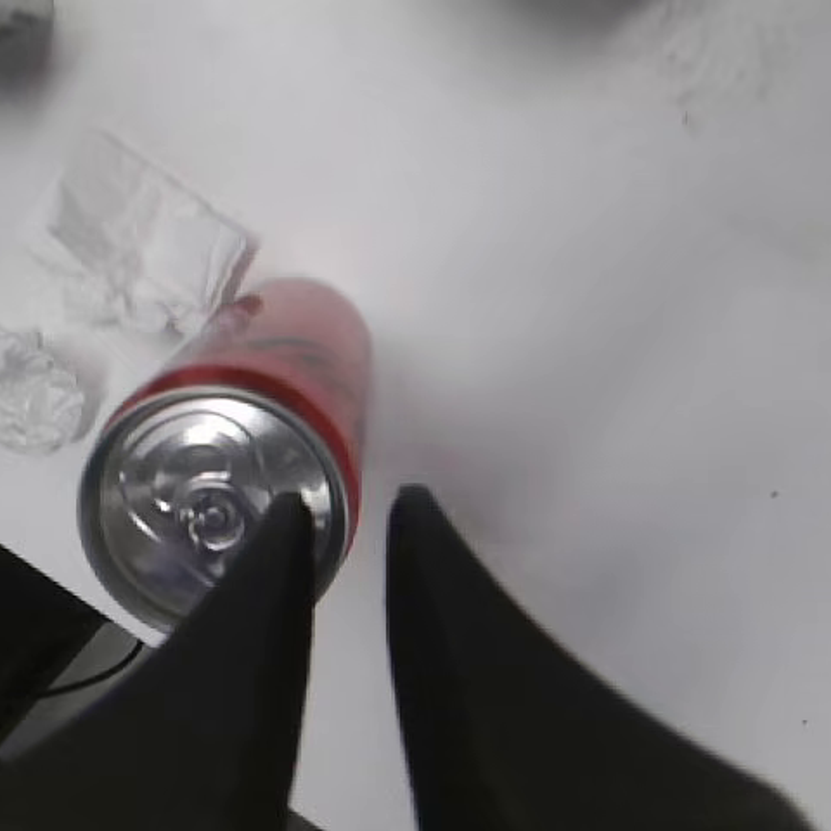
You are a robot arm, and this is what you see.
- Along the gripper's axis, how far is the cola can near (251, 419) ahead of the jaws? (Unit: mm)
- 45 mm.
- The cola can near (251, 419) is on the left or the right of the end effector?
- Left.
